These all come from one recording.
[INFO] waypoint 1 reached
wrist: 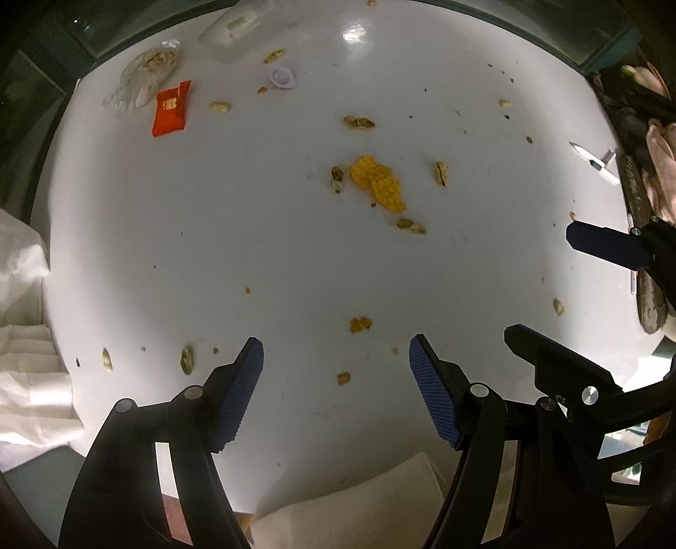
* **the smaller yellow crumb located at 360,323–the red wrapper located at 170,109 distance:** 31.5cm
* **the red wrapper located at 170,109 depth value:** 20.8cm
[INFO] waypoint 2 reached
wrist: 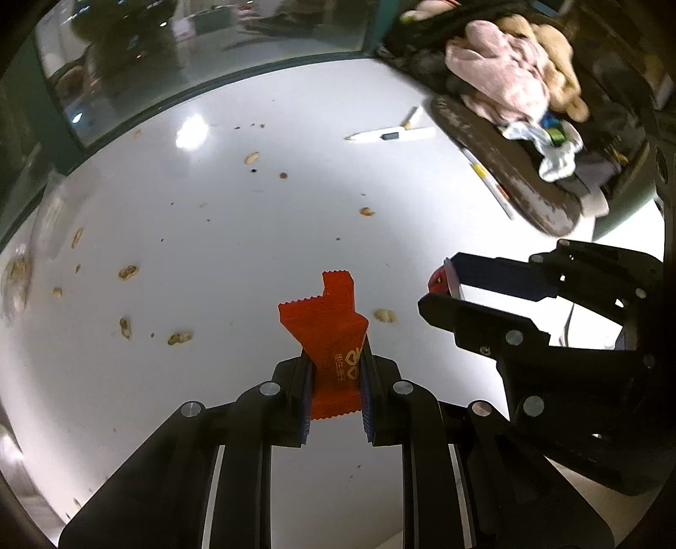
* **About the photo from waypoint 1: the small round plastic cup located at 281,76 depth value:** 23.7cm
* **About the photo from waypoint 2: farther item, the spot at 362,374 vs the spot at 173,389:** The spot at 173,389
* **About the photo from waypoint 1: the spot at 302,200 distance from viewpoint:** 22.8cm
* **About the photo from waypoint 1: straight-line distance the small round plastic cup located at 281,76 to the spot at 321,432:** 38.6cm
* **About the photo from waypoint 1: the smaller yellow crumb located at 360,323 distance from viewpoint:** 22.1cm
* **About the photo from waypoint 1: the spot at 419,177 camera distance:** 23.4cm
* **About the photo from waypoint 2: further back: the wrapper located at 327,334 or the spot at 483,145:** The spot at 483,145
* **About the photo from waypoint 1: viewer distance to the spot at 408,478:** 20.8cm
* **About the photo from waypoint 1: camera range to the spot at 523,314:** 22.7cm
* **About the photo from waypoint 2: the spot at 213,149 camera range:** 34.2cm
